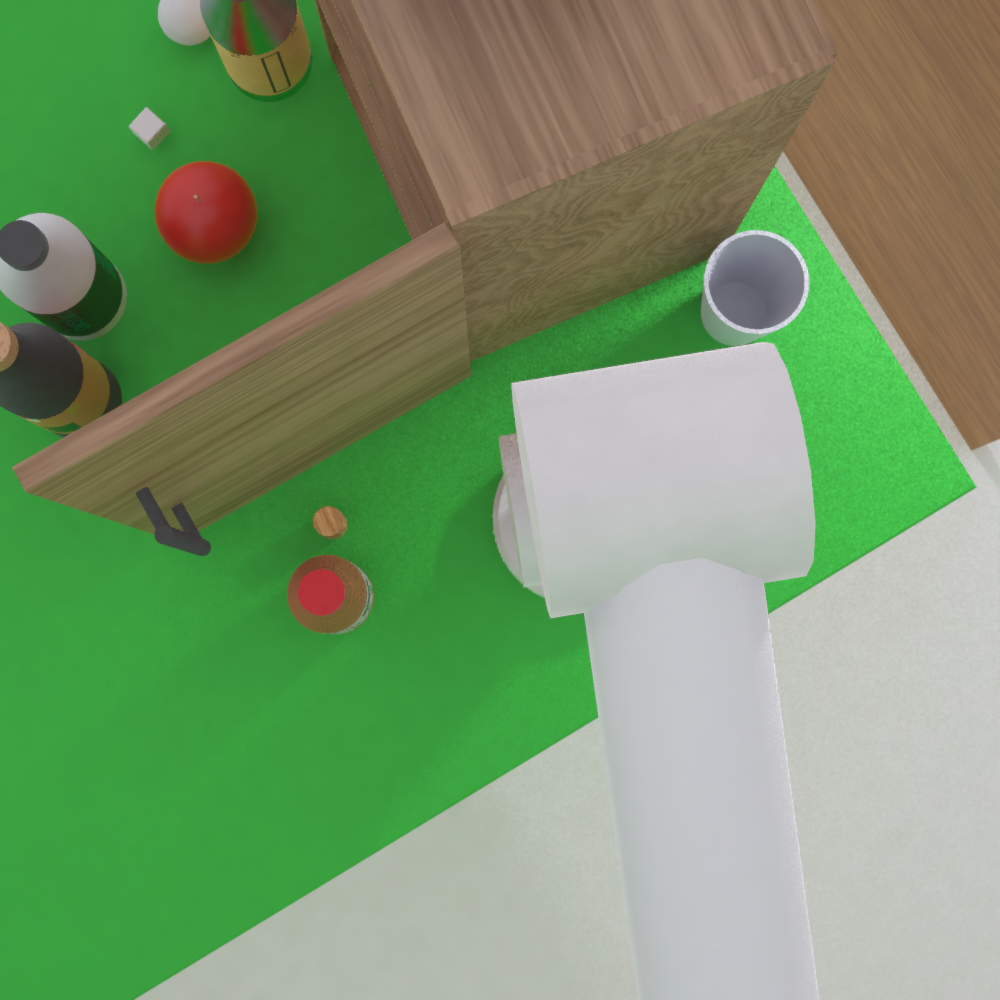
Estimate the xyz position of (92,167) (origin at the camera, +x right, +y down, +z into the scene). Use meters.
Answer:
(-0.299, -0.244, 1.241)

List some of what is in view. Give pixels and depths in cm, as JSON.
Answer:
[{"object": "bottle", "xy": [60, 276], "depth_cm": 110.2}, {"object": "cup", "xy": [752, 287], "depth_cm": 123.0}]

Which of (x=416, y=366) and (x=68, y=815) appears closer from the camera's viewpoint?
(x=416, y=366)

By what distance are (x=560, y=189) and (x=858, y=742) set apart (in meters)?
1.24

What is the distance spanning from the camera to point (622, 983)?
191.9cm

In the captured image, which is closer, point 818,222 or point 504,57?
point 504,57

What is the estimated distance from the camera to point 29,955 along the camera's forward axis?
119.2 cm

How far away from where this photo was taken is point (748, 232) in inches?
44.58

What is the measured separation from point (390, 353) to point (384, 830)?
38.6 centimetres

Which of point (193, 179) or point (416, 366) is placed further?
point (193, 179)

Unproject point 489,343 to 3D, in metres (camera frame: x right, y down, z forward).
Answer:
(-0.007, -0.110, 1.190)

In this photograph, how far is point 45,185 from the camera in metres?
1.24

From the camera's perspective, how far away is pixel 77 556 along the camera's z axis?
3.991 ft

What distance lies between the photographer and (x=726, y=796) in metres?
0.64

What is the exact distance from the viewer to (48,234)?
3.590ft

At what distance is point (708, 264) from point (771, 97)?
0.933 ft

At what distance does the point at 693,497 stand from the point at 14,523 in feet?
2.40

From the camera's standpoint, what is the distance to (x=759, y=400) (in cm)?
62.8
